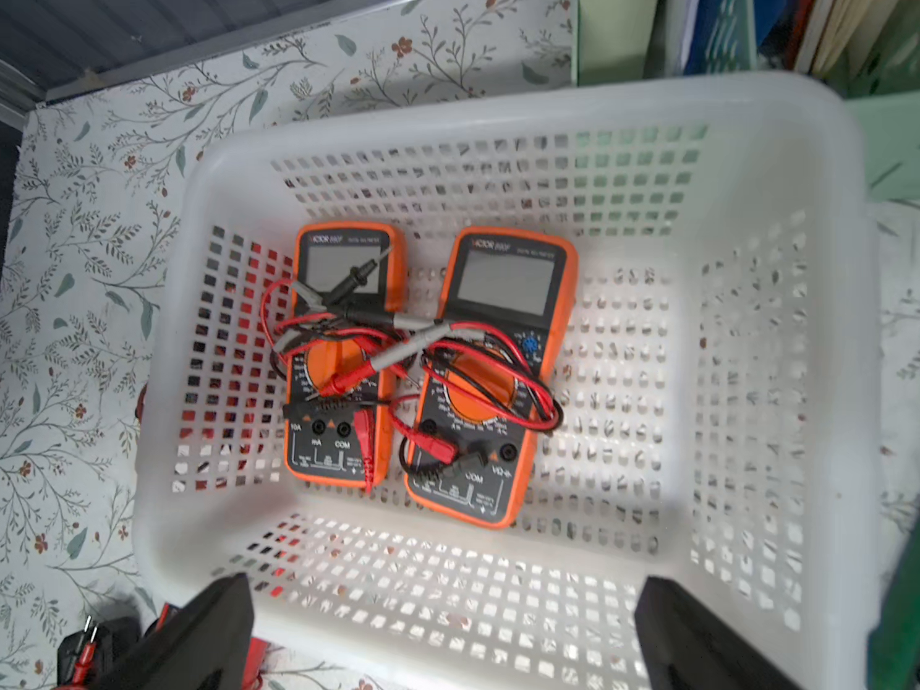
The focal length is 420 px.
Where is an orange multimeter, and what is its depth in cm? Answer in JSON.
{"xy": [509, 287], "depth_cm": 26.5}
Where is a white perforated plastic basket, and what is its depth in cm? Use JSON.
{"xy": [707, 475], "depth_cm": 23.6}
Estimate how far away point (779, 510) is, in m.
0.183
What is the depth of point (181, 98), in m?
0.438
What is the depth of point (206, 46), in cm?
44.1
